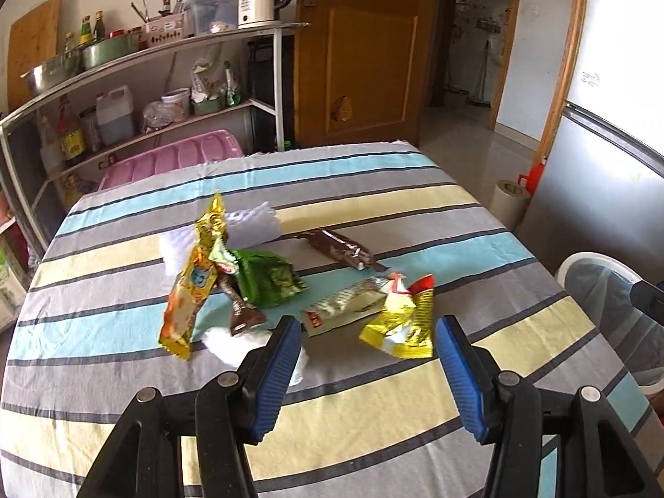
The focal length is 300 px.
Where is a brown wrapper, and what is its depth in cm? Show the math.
Location: (343, 249)
Endpoints: (305, 232), (386, 270)
Size in the image = sqrt((386 - 305)^2 + (270 - 232)^2) = 89 px
Real size: about 7.7 cm
Depth = focal length * real size / size in the image = 300 * 7.7 / 89 = 26.0 cm
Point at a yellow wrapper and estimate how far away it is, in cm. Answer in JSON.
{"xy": [191, 288], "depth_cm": 18.4}
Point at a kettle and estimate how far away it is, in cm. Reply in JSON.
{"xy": [255, 3], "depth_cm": 63.1}
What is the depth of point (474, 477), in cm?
12.5
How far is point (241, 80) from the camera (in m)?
1.088
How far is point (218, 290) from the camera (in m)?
0.217
